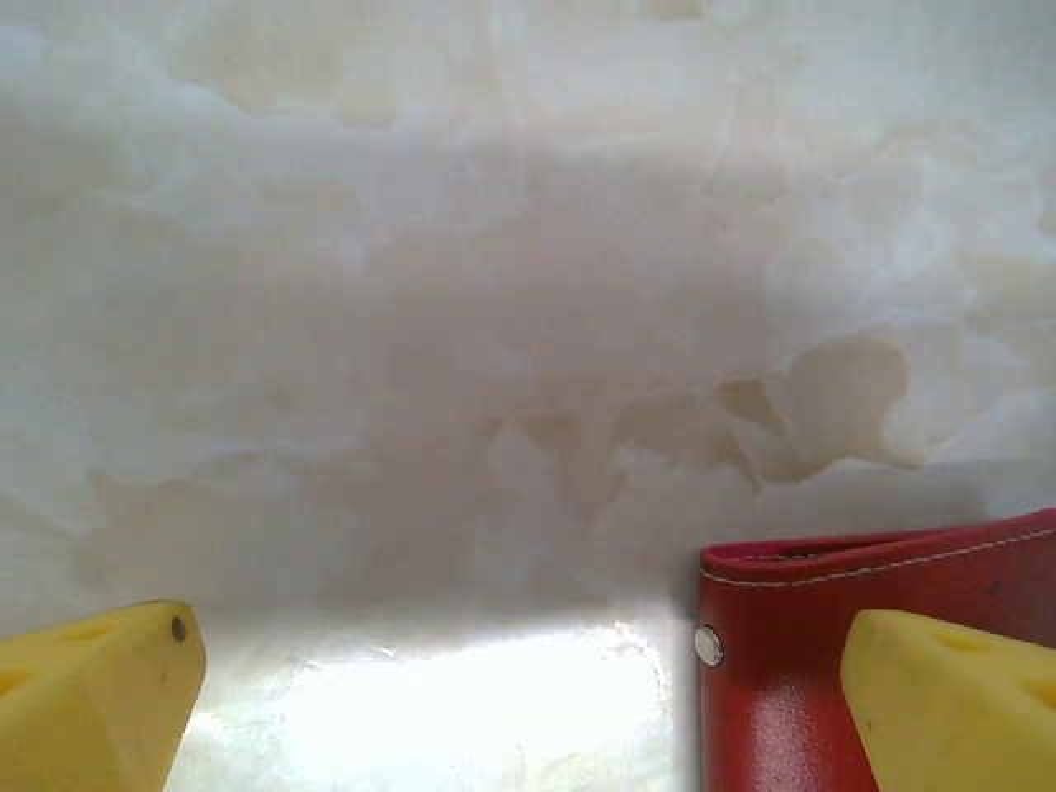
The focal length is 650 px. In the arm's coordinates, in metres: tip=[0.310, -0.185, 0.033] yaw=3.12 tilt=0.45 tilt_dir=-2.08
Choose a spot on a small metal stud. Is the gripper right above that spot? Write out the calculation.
Small metal stud: pixel (708, 645)
Going straight down, the gripper lands at: (495, 589)
Gap right in the image ≈ 0.037 m
Gap up in the image ≈ -0.010 m
Image right, in the arm's axes = (cos(yaw), sin(yaw)) = (cos(3.12), sin(3.12)) = (-1.000, 0.022)
Image up, in the arm's axes = (-sin(yaw), cos(yaw)) = (-0.022, -1.000)
Move = gap right · image right + gap up · image up = 0.037 · (-1.000, 0.022) + (-0.010) · (-0.022, -1.000) = (-0.037, 0.011) m
Goal = tip + move = (0.310, -0.185) + (-0.037, 0.011) = (0.273, -0.174) m
Length of the move = √((-0.037)² + 0.011²) = 0.039 m
Lined up (within 0.02 m)? 0.039 ≥ 0.02, so no
